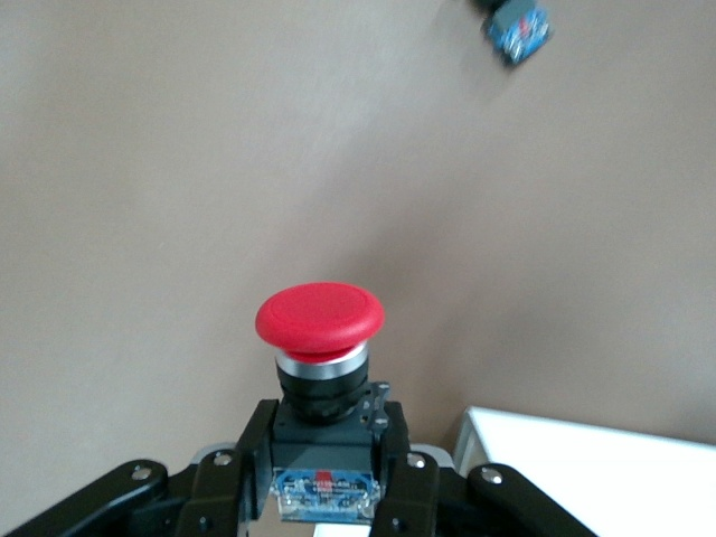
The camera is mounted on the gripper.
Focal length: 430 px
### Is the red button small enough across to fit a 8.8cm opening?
Yes.

